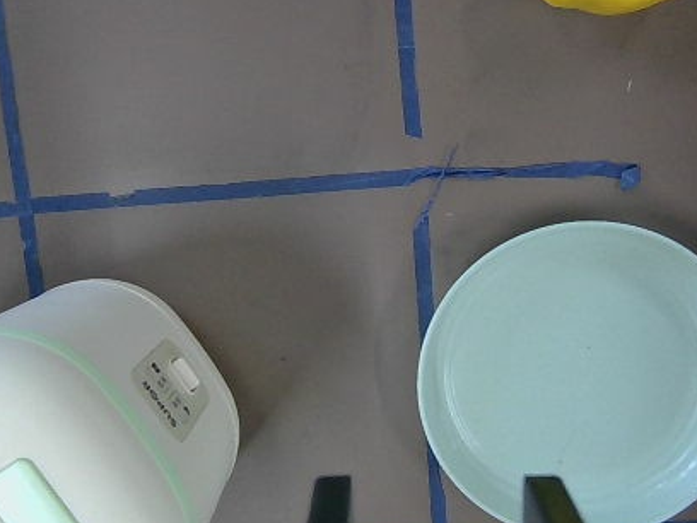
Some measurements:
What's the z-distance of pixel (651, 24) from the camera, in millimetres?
About 447 mm from the camera.
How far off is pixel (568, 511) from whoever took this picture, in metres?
0.138 m.
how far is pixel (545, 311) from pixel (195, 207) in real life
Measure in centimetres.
It's about 22.5 cm.
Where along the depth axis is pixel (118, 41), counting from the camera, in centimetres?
Approximately 47.4 cm.
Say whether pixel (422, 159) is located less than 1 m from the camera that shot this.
Yep.
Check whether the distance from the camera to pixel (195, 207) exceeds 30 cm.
Yep.
